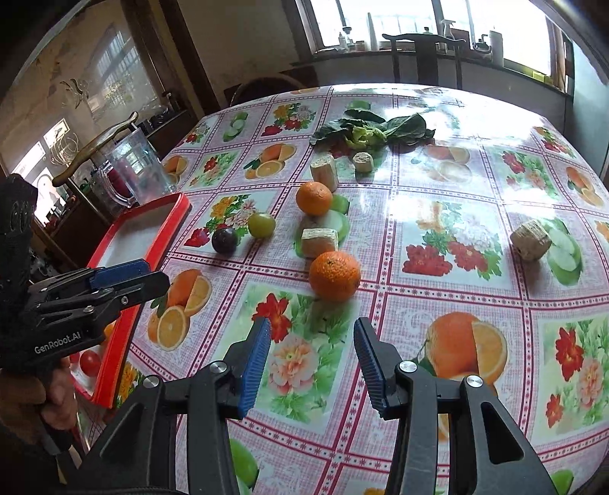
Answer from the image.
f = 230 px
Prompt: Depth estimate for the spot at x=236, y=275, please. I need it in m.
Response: 0.210 metres from the camera.

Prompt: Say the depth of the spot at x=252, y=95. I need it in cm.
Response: Roughly 142.5 centimetres from the viewpoint.

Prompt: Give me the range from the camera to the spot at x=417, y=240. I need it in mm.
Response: I'd say 185 millimetres.

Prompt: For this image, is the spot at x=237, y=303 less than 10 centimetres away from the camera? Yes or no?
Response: No

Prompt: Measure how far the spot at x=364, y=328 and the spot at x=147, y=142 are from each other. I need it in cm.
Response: Looks like 43.2 centimetres.

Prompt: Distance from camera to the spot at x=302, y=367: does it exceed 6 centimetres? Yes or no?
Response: Yes

